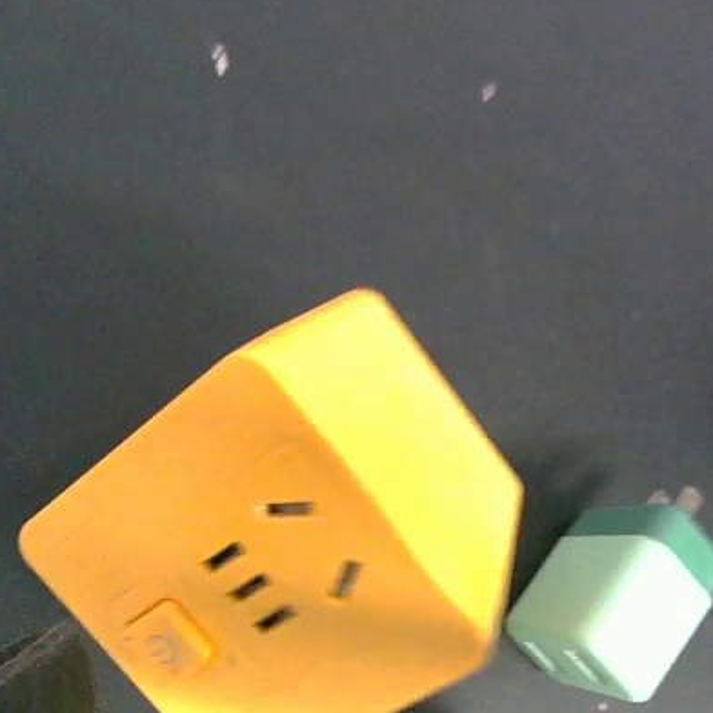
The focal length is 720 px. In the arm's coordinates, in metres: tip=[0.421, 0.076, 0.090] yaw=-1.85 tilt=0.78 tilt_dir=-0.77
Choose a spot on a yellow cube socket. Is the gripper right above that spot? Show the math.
Yellow cube socket: at (288, 555)
Going straight down, the gripper lands at: (387, 667)
Gap right in the picture ≈ -0.015 m
Gap up in the picture ≈ 0.016 m
Picture right, in the arm's axes = (cos(yaw), sin(yaw)) = (cos(-1.85), sin(-1.85)) = (-0.276, -0.961)
Picture up, in the arm's axes = (-sin(yaw), cos(yaw)) = (0.961, -0.276)
Move = gap right × picture right + gap up × picture up = -0.015 × (-0.276, -0.961) + 0.016 × (0.961, -0.276) = (0.020, 0.010) m
New position = tip + move = (0.421, 0.076) + (0.020, 0.010) = (0.441, 0.086) m
Length of the move = √(0.020² + 0.010²) = 0.022 m
Lined up (within 0.02 m)? 0.022 ≥ 0.02, so no
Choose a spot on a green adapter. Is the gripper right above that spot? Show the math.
Green adapter: at (622, 592)
Going straight down, the gripper lands at: (387, 667)
Gap right in the picture ≈ 0.075 m
Gap up in the picture ≈ 0.012 m
Picture right, in the arm's axes = (cos(yaw), sin(yaw)) = (cos(-1.85), sin(-1.85)) = (-0.276, -0.961)
Picture up, in the arm's axes = (-sin(yaw), cos(yaw)) = (0.961, -0.276)
Move = gap right × picture right + gap up × picture up = 0.075 × (-0.276, -0.961) + 0.012 × (0.961, -0.276) = (-0.009, -0.075) m
New position = tip + move = (0.421, 0.076) + (-0.009, -0.075) = (0.412, 0.001) m
Length of the move = √((-0.009)² + (-0.075)²) = 0.076 m
Lined up (within 0.02 m)? 0.076 ≥ 0.02, so no
